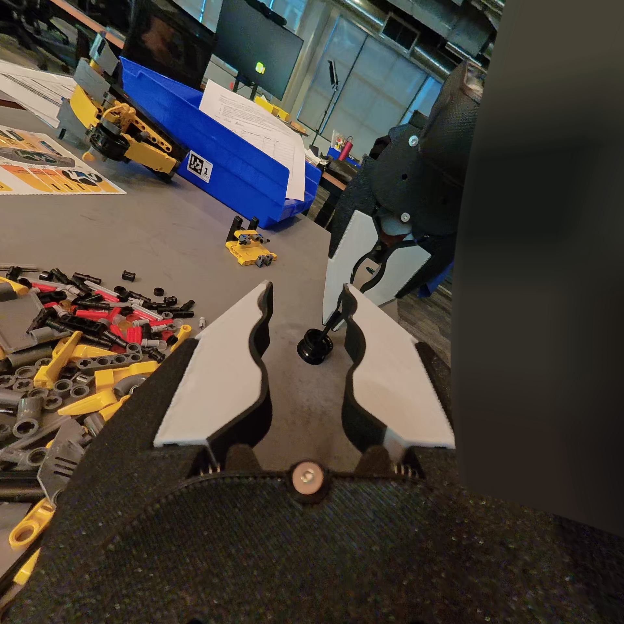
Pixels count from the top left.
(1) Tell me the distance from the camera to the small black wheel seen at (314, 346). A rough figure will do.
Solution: ~25 cm
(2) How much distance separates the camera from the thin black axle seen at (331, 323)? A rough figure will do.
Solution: ~24 cm
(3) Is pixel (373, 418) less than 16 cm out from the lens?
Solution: Yes
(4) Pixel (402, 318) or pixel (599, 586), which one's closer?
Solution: Pixel (599, 586)
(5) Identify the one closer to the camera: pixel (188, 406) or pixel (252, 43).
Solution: Pixel (188, 406)
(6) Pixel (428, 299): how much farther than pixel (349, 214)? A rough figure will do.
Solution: ~324 cm
